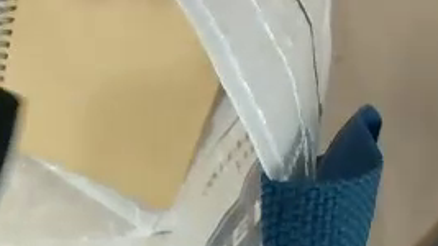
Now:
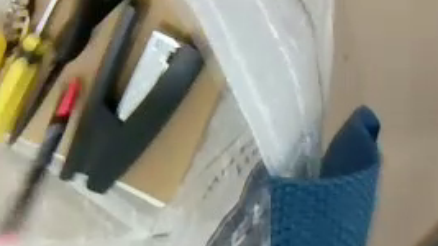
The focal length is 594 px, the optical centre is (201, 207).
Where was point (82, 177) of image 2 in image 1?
moved
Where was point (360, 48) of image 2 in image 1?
[357, 49]
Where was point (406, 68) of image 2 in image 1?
[402, 69]
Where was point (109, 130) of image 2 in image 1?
moved
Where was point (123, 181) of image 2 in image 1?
moved
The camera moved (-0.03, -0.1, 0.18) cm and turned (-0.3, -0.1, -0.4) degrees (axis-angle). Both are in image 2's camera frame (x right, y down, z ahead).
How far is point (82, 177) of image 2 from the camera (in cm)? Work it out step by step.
Match in image 1: it moved, so can't triangulate
Depth by eye ≈ 36.7 cm
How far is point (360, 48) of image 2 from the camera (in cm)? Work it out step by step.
Match in image 1: (357, 49)
Lens distortion: too large to triangulate
Depth by eye ≈ 34.3 cm
